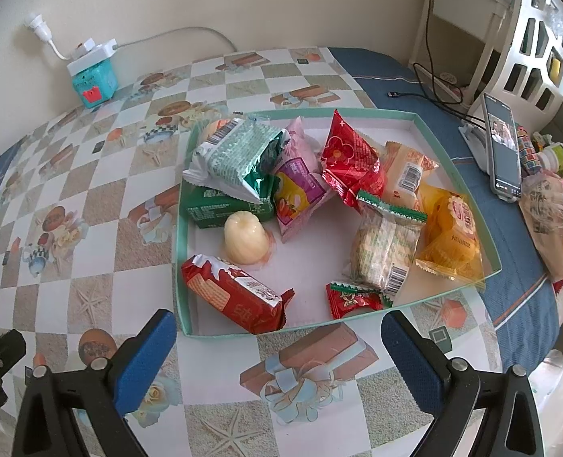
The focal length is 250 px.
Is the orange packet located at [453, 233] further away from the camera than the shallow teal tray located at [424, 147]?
no
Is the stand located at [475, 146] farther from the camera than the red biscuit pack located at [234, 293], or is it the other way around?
the stand
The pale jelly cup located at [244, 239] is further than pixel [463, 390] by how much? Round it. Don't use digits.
thirteen centimetres
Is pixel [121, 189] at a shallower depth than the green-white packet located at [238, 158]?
no
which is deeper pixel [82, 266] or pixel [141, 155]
pixel [141, 155]
